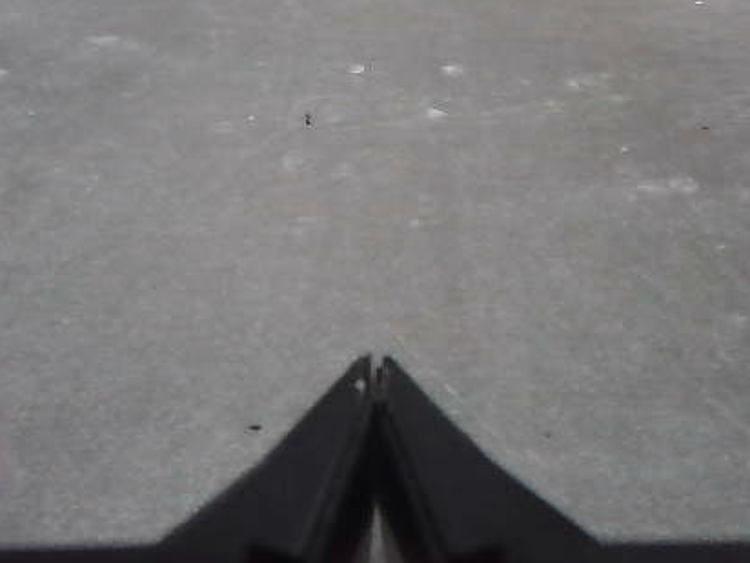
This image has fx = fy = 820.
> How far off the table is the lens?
It's 21.0 centimetres up.
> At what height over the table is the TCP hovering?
The drop is 11.7 centimetres.
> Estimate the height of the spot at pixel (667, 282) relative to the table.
Its height is 0.0 centimetres.
